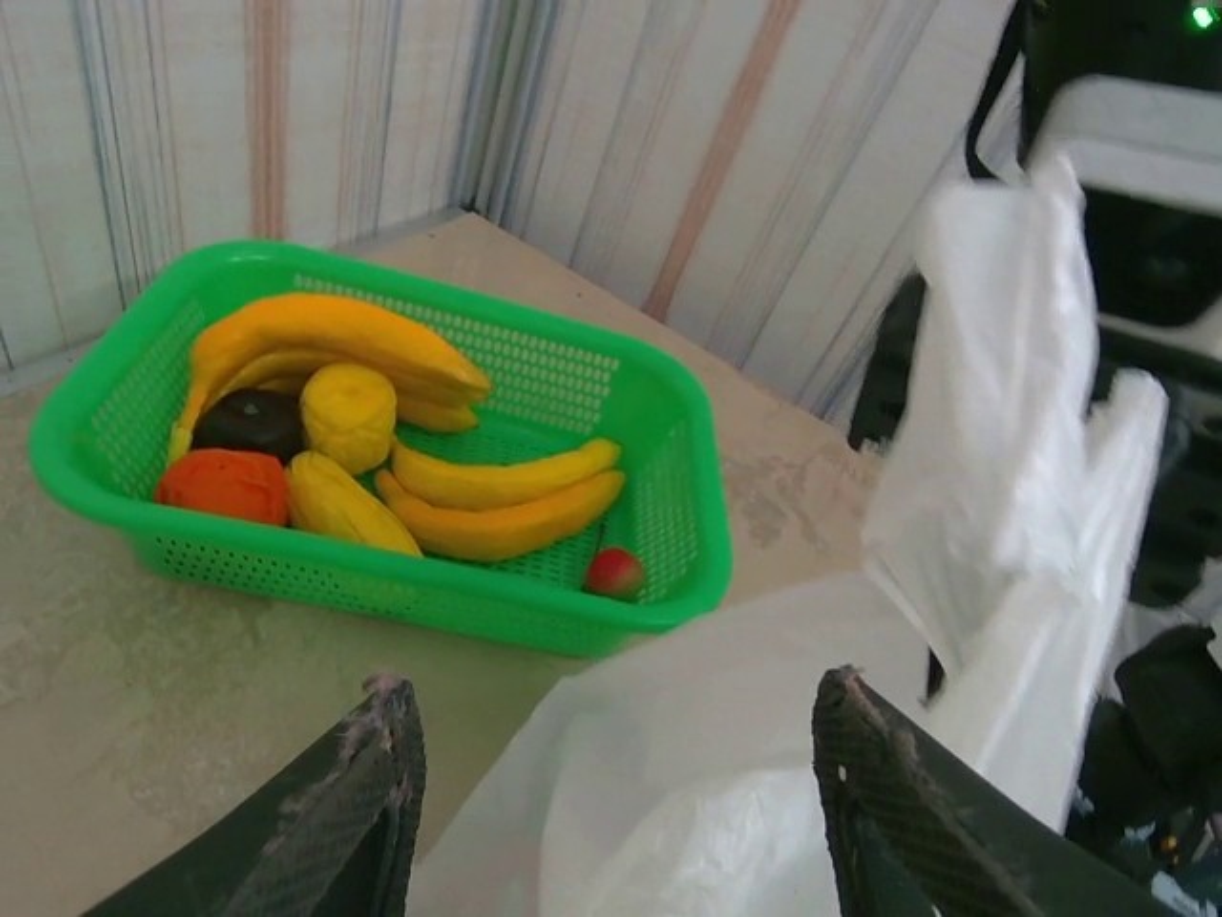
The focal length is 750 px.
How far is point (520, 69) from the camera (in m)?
0.796
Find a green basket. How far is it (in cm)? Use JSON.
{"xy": [478, 608], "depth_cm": 41.4}
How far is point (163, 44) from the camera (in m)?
0.495
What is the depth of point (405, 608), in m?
0.426
